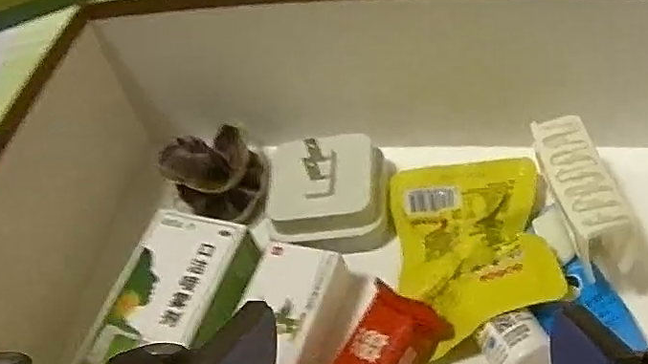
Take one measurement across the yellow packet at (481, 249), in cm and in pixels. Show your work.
Physical span ≈ 6.8 cm
Opposite edges: (401, 269), (533, 237)
Span in the image = √((533 − 401)² + (269 − 237)²) = 136 px
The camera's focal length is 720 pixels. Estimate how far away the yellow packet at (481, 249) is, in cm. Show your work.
Distance from the camera = focal length × physical span ÷ span in the image = 720 × 6.8 ÷ 136 = 36.0 cm
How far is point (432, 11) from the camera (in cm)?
34.8
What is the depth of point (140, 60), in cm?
39.8
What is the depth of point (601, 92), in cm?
37.1
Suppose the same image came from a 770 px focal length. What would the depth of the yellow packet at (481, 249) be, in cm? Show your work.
Distance from the camera = focal length × physical span ÷ span in the image = 770 × 6.8 ÷ 136 = 38.5 cm
